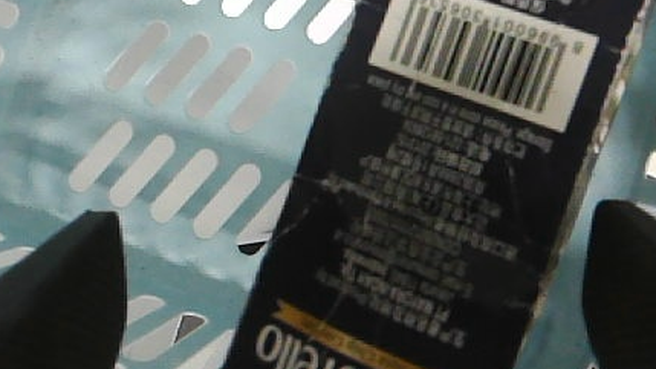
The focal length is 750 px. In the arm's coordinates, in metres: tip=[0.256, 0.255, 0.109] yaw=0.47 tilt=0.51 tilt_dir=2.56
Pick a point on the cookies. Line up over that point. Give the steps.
Cookies: at (474, 175)
Spot straight below the gripper: (352, 266)
Error right in the picture ≈ 0.019 m
Error up in the picture ≈ 0.015 m
Picture right, in the arm's axes = (cos(yaw), sin(yaw)) = (cos(0.47), sin(0.47)) = (0.892, 0.453)
Picture up, in the arm's axes = (-sin(yaw), cos(yaw)) = (-0.453, 0.892)
Move = error right × picture right + error up × picture up = 0.019 × (0.892, 0.453) + 0.015 × (-0.453, 0.892) = (0.010, 0.022) m
New position = tip + move = (0.256, 0.255) + (0.010, 0.022) = (0.266, 0.277) m
Distance to move = √(0.010² + 0.022²) = 0.024 m
Already lined up (within 0.02 m)? 0.024 ≥ 0.02, so no
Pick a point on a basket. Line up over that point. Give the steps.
Basket: at (48, 37)
Spot straight below the gripper: (352, 266)
Error right in the picture ≈ -0.169 m
Error up in the picture ≈ 0.057 m
Picture right, in the arm's axes = (cos(yaw), sin(yaw)) = (cos(0.47), sin(0.47)) = (0.892, 0.453)
Picture up, in the arm's axes = (-sin(yaw), cos(yaw)) = (-0.453, 0.892)
Move = error right × picture right + error up × picture up = -0.169 × (0.892, 0.453) + 0.057 × (-0.453, 0.892) = (-0.177, -0.026) m
New position = tip + move = (0.256, 0.255) + (-0.177, -0.026) = (0.079, 0.229) m
Distance to move = √((-0.177)² + (-0.026)²) = 0.179 m
Already lined up (within 0.02 m)? 0.179 ≥ 0.02, so no
